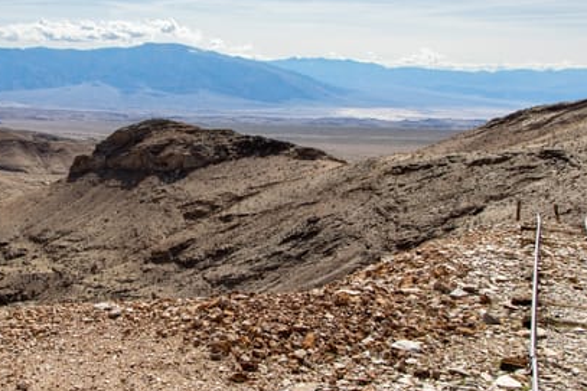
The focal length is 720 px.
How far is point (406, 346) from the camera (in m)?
7.469
